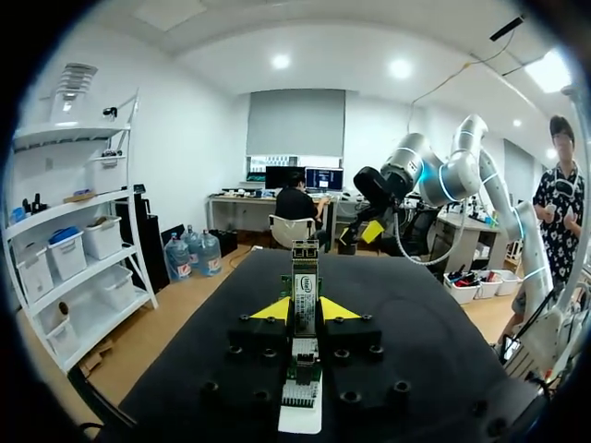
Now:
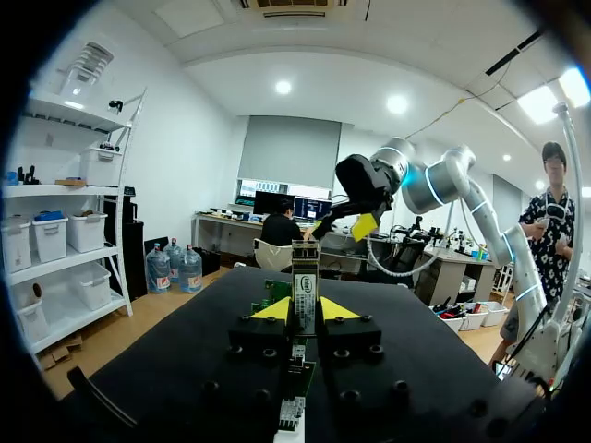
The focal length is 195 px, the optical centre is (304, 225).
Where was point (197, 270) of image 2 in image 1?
[215, 253]
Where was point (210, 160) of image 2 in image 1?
[215, 142]
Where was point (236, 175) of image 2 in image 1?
[245, 153]
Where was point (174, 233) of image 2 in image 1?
[190, 219]
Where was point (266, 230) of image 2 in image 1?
[280, 205]
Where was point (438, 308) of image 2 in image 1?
[453, 276]
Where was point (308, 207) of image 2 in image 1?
[320, 177]
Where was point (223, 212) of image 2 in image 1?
[236, 191]
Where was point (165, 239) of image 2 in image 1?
[181, 227]
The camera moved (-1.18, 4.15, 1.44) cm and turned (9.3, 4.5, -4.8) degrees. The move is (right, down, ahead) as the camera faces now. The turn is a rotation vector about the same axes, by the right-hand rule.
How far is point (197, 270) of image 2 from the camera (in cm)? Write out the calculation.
Match in image 1: (215, 253)
Lens distortion: too large to triangulate
Depth by eye ≈ 170.9 cm
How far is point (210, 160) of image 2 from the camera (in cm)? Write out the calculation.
Match in image 1: (215, 142)
Lens distortion: too large to triangulate
Depth by eye ≈ 261.0 cm
